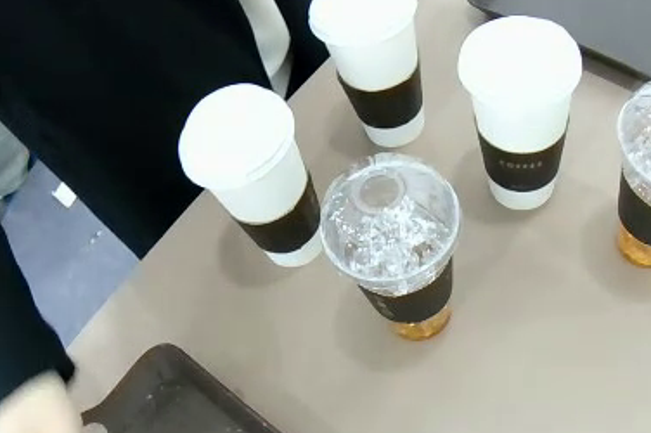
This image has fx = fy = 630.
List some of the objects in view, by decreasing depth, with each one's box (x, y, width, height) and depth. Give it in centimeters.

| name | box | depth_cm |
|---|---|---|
| white paper cup | [178, 85, 144, 182] | 44.0 |
| white paper cup | [459, 16, 123, 194] | 40.2 |
| clear plastic cup | [322, 154, 139, 185] | 38.7 |

